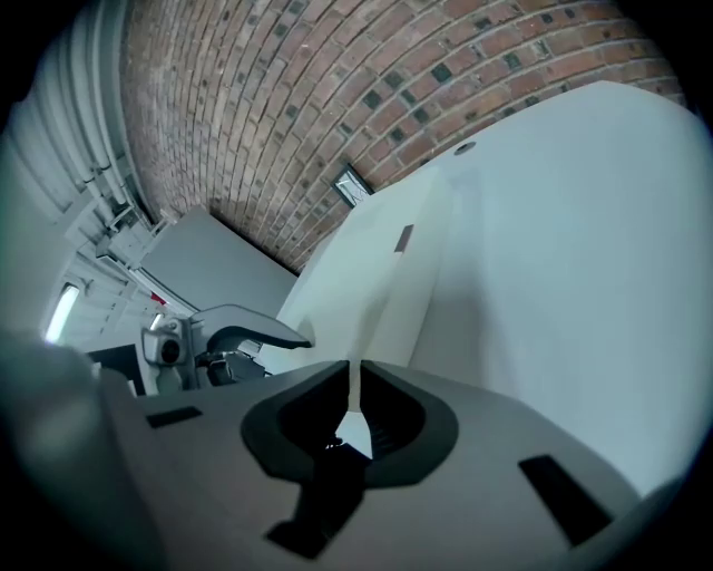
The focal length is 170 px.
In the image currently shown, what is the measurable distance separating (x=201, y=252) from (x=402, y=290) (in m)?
1.10

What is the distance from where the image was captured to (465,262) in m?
0.16

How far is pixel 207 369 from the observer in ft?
0.36

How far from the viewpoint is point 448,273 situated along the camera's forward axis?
173 millimetres

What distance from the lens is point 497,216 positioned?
6.10 inches

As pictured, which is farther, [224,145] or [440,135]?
[224,145]

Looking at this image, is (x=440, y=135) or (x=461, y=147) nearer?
(x=461, y=147)

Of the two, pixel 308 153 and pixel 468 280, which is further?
pixel 308 153

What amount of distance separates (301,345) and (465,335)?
0.482 feet

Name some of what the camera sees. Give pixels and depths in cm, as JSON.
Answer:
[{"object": "folder", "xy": [386, 257], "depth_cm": 16.7}]

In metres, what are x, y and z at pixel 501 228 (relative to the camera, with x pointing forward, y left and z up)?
(0.144, -0.159, 0.057)

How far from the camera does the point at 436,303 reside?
164 millimetres

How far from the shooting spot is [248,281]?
2.965 feet

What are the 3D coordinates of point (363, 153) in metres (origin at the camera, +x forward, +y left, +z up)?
(0.449, -0.027, 0.394)

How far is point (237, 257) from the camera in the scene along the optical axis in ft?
2.92

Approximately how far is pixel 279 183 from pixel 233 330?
70.1 cm

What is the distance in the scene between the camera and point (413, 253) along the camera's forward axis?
0.16m

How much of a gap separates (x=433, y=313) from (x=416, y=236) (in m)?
0.08
